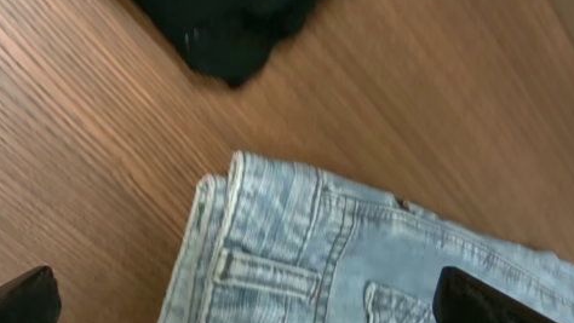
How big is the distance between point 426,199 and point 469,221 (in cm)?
4.6

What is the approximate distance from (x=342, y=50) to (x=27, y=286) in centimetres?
20.3

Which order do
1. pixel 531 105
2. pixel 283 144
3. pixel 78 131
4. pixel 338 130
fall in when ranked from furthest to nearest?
pixel 531 105
pixel 338 130
pixel 283 144
pixel 78 131

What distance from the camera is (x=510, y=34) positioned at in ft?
1.099

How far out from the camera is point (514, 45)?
0.337 meters

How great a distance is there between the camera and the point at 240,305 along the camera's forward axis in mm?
176

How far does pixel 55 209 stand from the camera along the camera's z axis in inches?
5.90

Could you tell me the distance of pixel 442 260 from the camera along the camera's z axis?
240mm

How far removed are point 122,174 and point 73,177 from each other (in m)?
0.020

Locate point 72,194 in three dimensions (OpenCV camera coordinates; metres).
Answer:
(-0.088, 0.013, 0.154)

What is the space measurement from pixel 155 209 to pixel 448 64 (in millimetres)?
229

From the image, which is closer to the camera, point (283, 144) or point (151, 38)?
point (151, 38)

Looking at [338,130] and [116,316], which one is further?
[338,130]

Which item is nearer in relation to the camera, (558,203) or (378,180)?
(378,180)

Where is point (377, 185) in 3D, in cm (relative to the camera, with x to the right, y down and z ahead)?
(5.4, 1.4, 24.4)

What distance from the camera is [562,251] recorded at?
13.84 inches

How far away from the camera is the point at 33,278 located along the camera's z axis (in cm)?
8.2

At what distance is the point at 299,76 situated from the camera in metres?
0.219

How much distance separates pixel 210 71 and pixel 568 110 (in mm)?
350

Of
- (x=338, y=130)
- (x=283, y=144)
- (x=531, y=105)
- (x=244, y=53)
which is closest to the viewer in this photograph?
(x=244, y=53)

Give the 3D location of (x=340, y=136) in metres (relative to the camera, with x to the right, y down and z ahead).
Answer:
(0.031, -0.015, 0.232)

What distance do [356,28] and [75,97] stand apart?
168mm

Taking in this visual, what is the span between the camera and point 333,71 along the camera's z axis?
23.2cm
